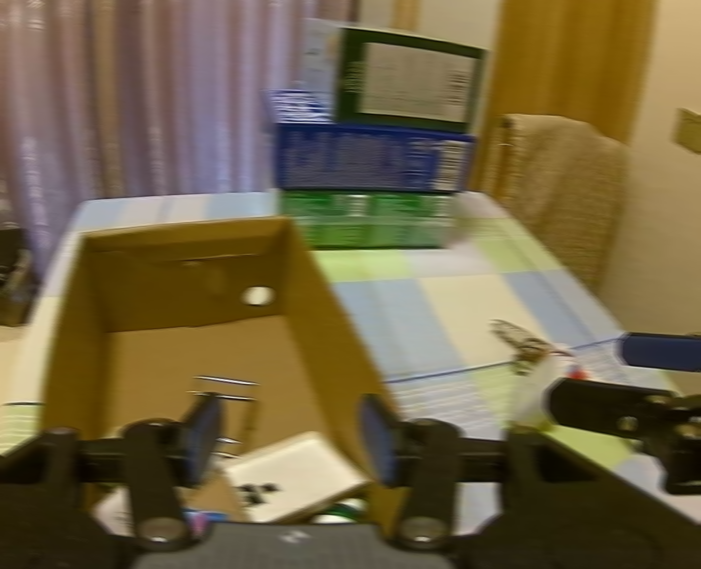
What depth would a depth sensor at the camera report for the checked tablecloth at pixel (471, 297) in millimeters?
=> 601
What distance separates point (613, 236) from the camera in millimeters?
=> 1080
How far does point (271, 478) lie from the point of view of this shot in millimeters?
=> 299
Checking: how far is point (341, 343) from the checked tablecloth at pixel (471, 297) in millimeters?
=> 317
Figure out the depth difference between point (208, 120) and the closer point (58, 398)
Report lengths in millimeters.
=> 1185
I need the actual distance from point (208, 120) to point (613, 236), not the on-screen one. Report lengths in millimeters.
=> 1347
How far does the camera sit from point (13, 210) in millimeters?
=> 1346
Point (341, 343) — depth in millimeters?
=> 338
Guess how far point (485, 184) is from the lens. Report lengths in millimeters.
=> 901
